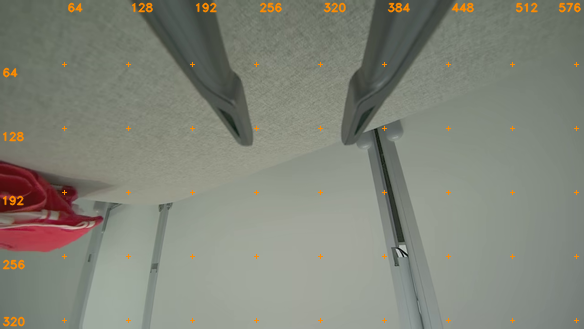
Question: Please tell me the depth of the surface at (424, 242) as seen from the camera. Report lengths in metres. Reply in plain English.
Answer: Somewhere near 0.43m.

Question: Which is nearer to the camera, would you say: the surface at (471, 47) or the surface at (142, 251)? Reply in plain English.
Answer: Closer: the surface at (471, 47)

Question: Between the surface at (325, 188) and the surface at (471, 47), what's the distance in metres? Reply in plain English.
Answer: Best guess: 0.48m.

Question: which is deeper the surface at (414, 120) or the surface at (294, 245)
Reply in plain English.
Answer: Probably the surface at (294, 245).

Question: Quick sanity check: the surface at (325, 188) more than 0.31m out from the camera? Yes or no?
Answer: Yes

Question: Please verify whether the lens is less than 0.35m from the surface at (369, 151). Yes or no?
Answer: No

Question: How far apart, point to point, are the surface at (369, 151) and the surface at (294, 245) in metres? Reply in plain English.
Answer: The distance is about 0.32m.

